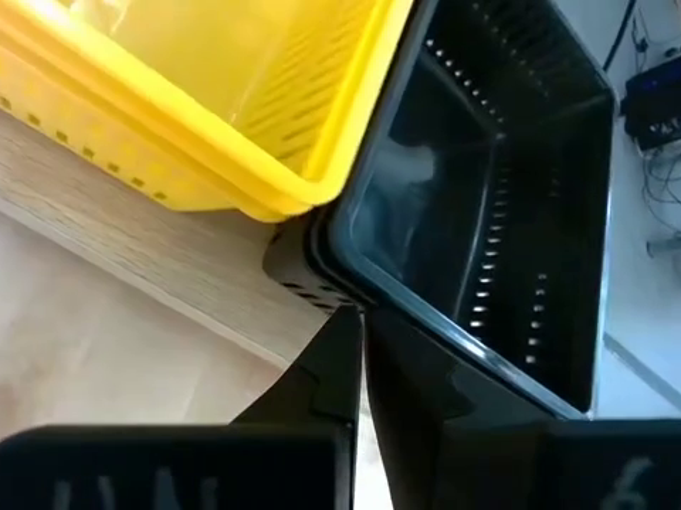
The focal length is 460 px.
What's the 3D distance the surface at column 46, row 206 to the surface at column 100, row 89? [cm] About 6.1 centimeters.
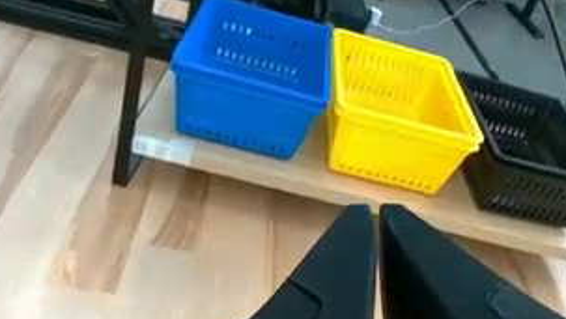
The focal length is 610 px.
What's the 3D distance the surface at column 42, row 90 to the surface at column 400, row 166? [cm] About 31.3 centimeters.
